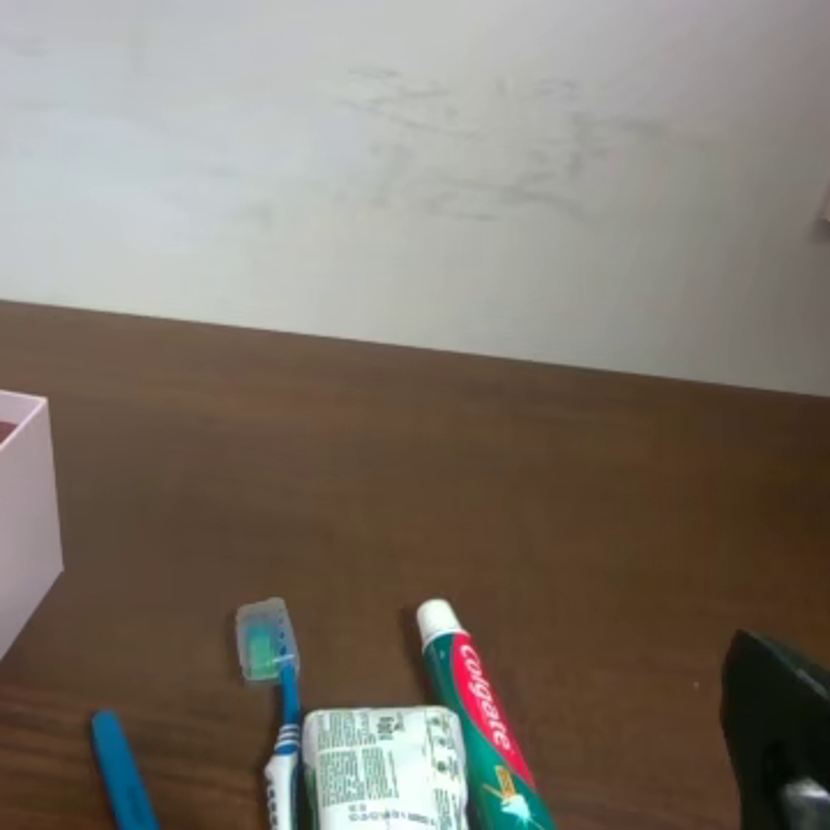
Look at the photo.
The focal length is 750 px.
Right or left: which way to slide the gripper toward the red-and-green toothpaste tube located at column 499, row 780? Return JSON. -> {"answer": "right"}
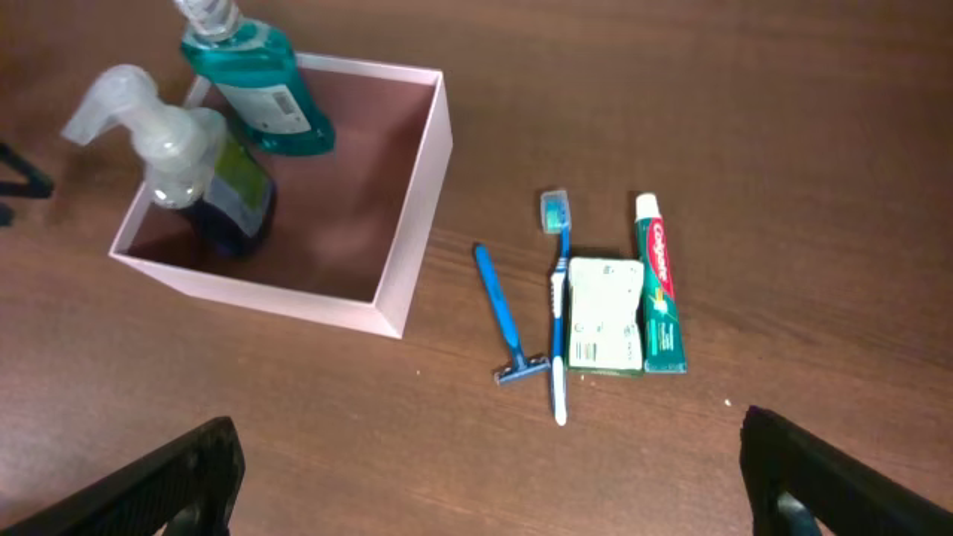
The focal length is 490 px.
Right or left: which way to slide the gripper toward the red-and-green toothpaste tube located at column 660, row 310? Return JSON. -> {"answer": "right"}
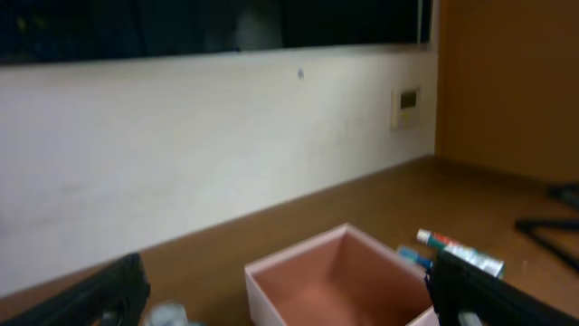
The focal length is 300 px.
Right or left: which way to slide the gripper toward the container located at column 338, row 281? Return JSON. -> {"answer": "right"}
